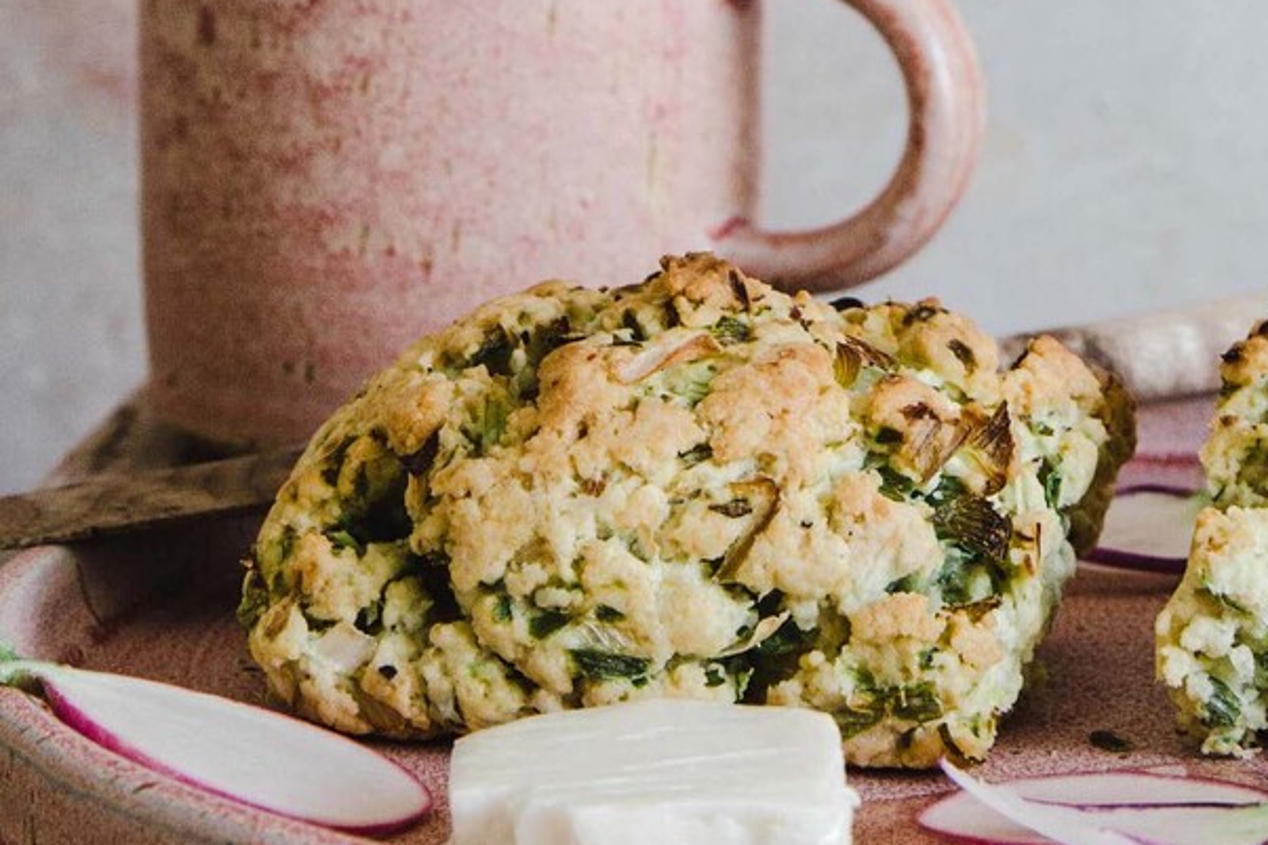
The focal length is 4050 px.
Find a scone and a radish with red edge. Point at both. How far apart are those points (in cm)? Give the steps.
Scone: at (685, 515), depth ≈ 41.9 cm
Radish with red edge: at (1165, 818), depth ≈ 40.2 cm
Gap in the image plane ≈ 5.7 cm
Depth gap = 41.9 - 40.2 = 1.7 cm
Total distance = √(gap in the image plane² + depth gap²) = √(5.7² + 1.7²) = 5.9 cm
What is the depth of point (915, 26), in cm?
54.7
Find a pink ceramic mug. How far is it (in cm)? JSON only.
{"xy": [474, 74], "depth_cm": 52.7}
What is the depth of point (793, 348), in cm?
43.4
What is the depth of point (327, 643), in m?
0.43
